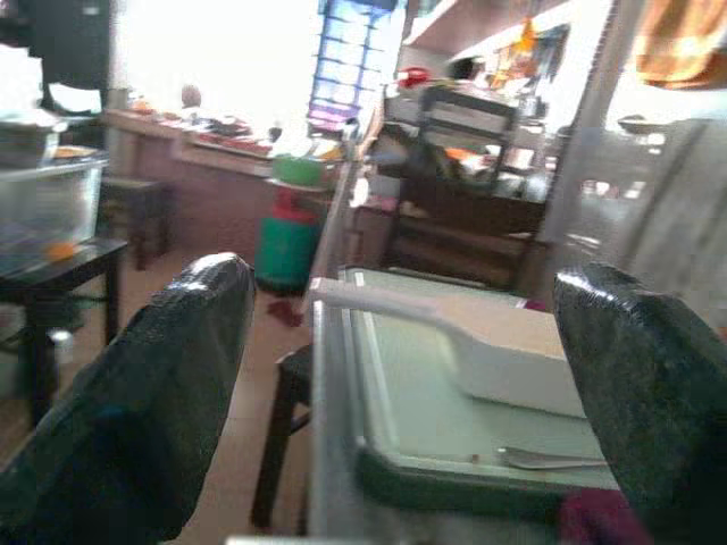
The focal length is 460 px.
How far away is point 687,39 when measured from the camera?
954 mm

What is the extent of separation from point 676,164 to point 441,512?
2.967 ft

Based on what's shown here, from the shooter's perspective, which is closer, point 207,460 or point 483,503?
point 207,460

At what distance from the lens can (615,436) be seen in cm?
7.8

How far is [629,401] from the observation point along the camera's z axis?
0.241ft

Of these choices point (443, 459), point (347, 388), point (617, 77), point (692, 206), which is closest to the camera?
point (443, 459)

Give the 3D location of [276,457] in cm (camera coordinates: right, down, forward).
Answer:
(-19.3, 41.6, 101.4)

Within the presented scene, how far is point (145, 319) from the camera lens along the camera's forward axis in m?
0.070

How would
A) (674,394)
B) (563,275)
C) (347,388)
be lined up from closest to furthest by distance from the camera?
(674,394) < (563,275) < (347,388)

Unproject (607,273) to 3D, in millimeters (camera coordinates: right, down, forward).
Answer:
(48, 1, 92)

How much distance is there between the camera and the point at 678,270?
832 mm

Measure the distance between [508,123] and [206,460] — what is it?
1387mm

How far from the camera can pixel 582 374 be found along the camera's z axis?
0.297 feet

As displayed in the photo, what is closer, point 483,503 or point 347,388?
point 483,503

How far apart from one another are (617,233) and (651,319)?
1.026 m

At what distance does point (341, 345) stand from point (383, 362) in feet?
0.208

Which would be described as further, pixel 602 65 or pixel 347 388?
pixel 602 65

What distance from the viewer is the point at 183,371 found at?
0.067m

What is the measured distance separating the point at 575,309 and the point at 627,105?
48.00 inches

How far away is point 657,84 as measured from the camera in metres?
1.014

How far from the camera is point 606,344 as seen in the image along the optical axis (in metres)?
0.080

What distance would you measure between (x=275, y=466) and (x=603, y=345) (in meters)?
1.060

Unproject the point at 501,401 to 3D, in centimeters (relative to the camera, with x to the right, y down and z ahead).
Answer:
(9.8, 9.6, 33.2)
